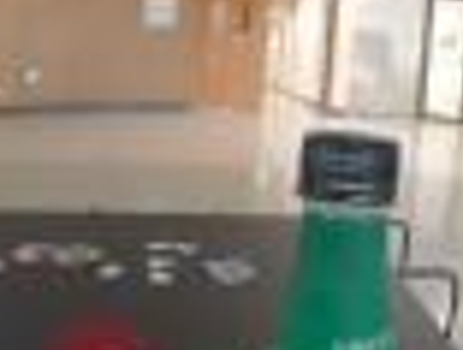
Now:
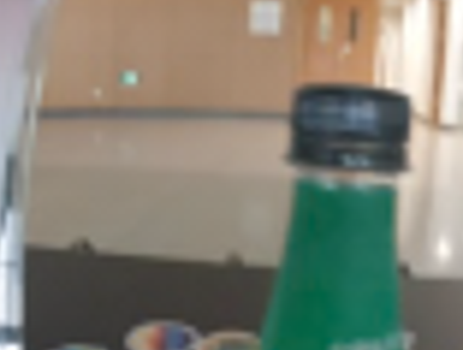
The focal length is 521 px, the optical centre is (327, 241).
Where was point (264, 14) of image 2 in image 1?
[158, 8]
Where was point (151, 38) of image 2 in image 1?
[51, 35]
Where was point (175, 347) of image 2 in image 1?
[44, 256]
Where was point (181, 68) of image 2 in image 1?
[79, 63]
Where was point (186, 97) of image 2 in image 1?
[84, 92]
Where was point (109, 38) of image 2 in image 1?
[12, 36]
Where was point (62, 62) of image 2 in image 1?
out of view
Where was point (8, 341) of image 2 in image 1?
out of view
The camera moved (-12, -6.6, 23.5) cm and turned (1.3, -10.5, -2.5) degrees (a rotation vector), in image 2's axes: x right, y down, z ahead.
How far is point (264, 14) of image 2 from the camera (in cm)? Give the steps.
Match in image 1: (158, 8)
Lens distortion: too large to triangulate
Depth by eye ≈ 625.7 cm
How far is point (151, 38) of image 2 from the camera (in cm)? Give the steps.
Match in image 1: (51, 35)
Lens distortion: too large to triangulate
Depth by eye ≈ 626.8 cm
